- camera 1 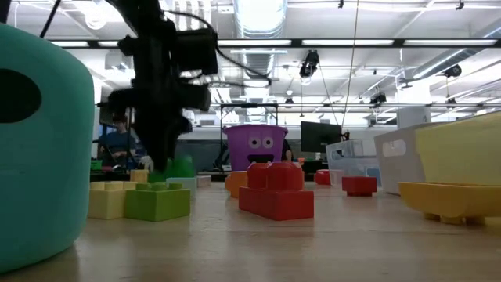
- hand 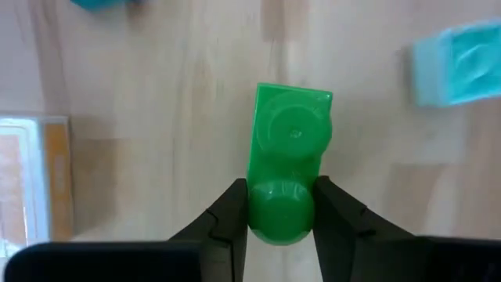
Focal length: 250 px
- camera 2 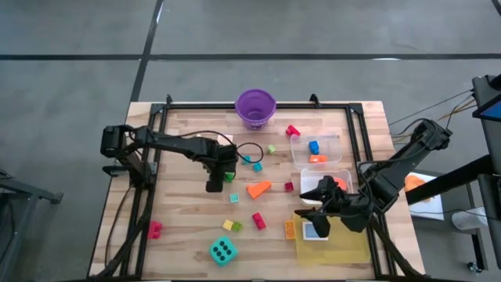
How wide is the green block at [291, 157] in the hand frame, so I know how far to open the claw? 1.1 in
